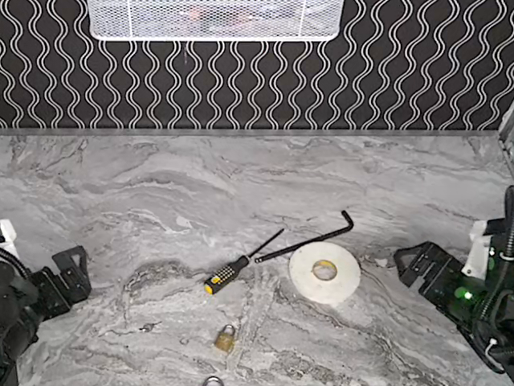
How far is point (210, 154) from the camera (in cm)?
118.7
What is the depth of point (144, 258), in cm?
103.5
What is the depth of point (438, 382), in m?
0.903
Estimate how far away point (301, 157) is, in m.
1.189
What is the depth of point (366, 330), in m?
0.953
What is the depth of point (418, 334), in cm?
95.1
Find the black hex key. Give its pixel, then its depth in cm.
(344, 215), 109.6 cm
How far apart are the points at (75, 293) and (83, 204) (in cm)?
37.7
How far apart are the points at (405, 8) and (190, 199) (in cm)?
50.9
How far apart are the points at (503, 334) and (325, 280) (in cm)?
38.1
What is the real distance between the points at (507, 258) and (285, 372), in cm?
38.4
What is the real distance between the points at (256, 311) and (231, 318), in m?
0.044
